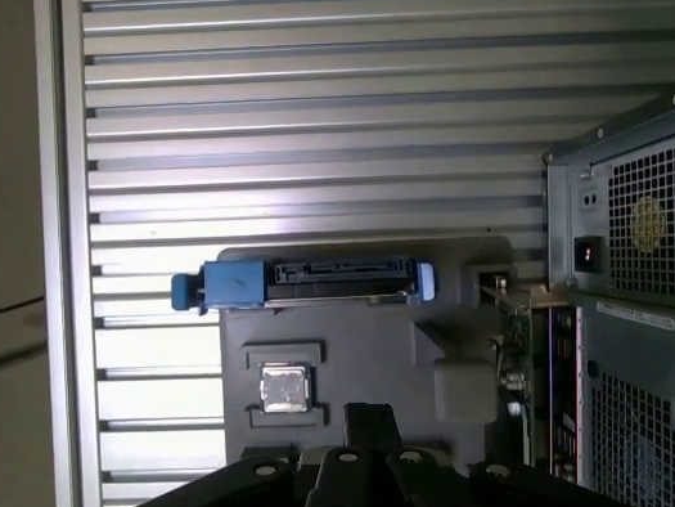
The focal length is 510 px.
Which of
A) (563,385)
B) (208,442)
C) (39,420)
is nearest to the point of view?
(563,385)

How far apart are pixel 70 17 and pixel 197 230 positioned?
0.619ft

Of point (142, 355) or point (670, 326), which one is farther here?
point (142, 355)

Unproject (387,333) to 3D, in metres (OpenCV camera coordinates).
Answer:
(0.036, 0.059, 0.370)

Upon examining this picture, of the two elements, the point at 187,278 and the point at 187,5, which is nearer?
the point at 187,278

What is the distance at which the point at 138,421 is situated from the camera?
1.249ft

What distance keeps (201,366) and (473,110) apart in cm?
27.9

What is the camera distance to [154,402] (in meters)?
0.38

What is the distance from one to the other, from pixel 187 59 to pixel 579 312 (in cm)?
32.8

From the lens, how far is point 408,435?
36.9 cm

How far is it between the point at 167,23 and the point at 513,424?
1.210ft

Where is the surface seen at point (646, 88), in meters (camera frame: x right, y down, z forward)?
(0.228, -0.122, 0.377)

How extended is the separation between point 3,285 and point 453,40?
3.952 ft

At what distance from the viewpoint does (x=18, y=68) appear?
1.18 meters

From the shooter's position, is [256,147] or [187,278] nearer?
[187,278]

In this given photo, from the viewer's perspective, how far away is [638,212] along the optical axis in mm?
281

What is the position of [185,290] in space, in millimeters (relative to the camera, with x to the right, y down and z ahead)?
(-65, 16, 217)

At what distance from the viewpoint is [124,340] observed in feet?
1.25

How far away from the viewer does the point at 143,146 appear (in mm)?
381

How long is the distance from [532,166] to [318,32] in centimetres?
18.8

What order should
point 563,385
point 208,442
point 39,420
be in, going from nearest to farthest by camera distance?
point 563,385 < point 208,442 < point 39,420

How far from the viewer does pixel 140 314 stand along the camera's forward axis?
14.98 inches

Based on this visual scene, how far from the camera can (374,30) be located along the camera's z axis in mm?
380
